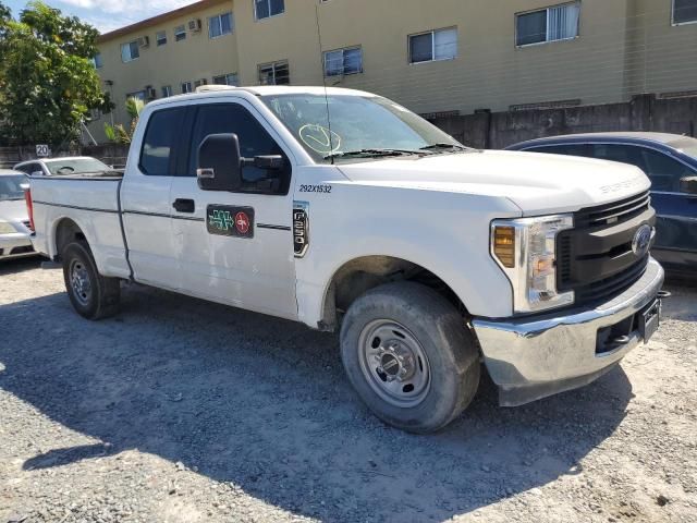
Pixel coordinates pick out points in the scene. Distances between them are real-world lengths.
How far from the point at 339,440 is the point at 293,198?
1.52m

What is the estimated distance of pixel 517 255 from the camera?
284 centimetres

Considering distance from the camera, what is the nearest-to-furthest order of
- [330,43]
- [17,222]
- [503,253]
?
[503,253]
[17,222]
[330,43]

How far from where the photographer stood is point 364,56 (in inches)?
709

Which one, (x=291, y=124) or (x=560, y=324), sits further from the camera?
(x=291, y=124)

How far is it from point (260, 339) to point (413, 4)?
14025 millimetres

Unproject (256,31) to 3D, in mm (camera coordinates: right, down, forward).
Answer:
(-3301, -8262, 21031)

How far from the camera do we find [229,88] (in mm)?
4594

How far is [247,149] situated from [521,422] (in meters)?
2.59

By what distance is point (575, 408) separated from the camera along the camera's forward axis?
372 centimetres

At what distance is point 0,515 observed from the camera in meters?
2.96

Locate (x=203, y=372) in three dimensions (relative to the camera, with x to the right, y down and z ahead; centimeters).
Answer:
(-114, 87, 459)

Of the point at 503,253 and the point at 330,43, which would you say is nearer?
the point at 503,253

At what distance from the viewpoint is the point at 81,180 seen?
5840 mm

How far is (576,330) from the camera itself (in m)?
2.96

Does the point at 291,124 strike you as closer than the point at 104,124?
Yes

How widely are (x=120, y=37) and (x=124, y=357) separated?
2765cm

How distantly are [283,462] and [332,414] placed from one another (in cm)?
60

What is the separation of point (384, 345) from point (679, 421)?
1.80m

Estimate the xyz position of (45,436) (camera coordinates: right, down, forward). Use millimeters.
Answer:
(-1929, 1112, 3729)

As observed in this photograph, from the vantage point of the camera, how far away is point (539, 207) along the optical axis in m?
2.88

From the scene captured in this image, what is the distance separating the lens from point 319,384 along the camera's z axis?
14.0 feet

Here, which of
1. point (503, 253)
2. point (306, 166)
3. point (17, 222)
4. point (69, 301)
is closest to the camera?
point (503, 253)
